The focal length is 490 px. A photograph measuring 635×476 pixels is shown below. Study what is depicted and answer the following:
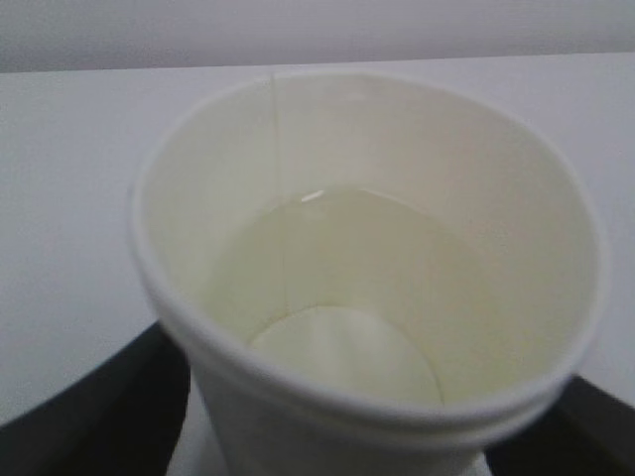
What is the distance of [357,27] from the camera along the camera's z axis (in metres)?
0.321

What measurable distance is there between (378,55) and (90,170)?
0.207 m

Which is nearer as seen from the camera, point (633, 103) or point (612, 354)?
point (612, 354)

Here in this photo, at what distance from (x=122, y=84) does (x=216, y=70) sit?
5.5 centimetres

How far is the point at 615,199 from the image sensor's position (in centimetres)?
21.1

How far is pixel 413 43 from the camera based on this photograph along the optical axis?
33.4 cm

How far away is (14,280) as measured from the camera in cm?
16.6

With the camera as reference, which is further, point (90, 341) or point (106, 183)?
point (106, 183)

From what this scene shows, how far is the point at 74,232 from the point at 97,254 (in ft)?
0.055

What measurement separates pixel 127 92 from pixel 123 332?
6.69 inches

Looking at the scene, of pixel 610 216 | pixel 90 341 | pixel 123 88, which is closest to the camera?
pixel 90 341

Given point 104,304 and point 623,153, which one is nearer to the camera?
point 104,304

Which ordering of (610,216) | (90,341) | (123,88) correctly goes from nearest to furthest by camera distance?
1. (90,341)
2. (610,216)
3. (123,88)

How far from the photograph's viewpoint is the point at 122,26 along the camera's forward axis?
1.000ft

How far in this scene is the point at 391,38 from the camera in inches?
12.94

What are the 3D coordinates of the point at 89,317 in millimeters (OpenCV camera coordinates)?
(-72, 30, 155)

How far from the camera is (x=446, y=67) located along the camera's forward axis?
0.313 metres

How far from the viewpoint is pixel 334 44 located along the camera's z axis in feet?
1.074

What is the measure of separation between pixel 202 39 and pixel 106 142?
0.383ft

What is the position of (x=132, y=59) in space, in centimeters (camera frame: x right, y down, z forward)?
(-12.1, -10.6, 32.0)

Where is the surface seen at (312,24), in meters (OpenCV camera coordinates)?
(-0.004, -0.127, 0.316)

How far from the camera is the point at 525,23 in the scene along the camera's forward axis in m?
0.332

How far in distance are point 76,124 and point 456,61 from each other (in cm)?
23.1
